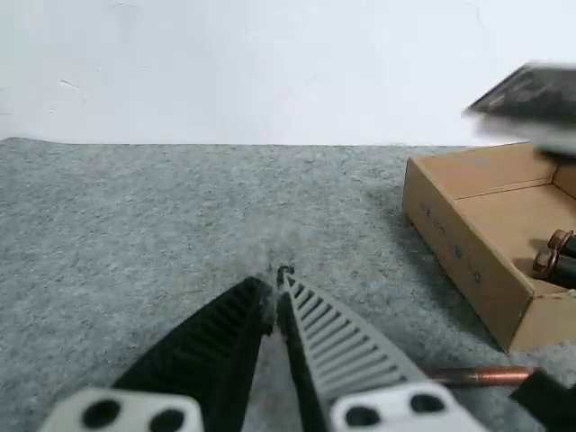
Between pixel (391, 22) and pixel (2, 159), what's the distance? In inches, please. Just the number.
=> 18.0
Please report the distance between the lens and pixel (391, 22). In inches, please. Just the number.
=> 15.1
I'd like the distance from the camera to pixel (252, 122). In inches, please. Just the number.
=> 18.3
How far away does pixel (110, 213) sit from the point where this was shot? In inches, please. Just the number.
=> 14.7
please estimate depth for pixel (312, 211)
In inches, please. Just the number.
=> 14.2
